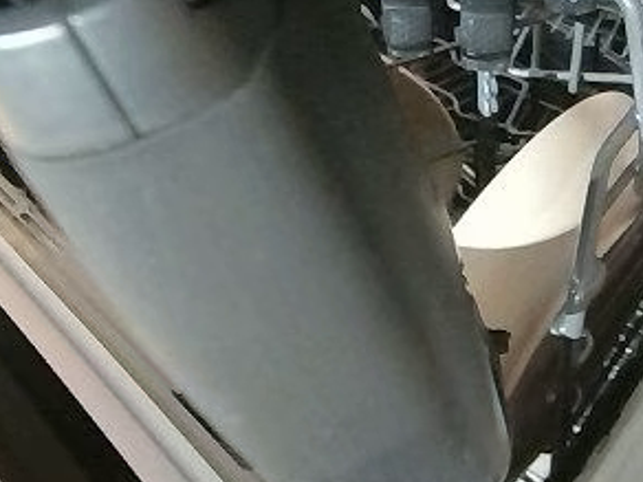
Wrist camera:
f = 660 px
<question>The spot at pixel (487, 20) is how far from the spot at pixel (441, 309) in inches?</question>
<answer>3.6 inches</answer>
<question>The spot at pixel (368, 260) is how far from the spot at pixel (287, 478) in inches?</question>
<answer>1.4 inches</answer>
<question>The spot at pixel (419, 159) is how far from the spot at pixel (175, 150) in inches?</question>
<answer>1.1 inches</answer>
<question>Please determine whether the spot at pixel (487, 20) is closer to the camera than the spot at pixel (368, 260). (yes/no)</question>
<answer>no</answer>
<question>Which is further off, the spot at pixel (287, 478) or the spot at pixel (388, 104)?</question>
<answer>the spot at pixel (287, 478)</answer>
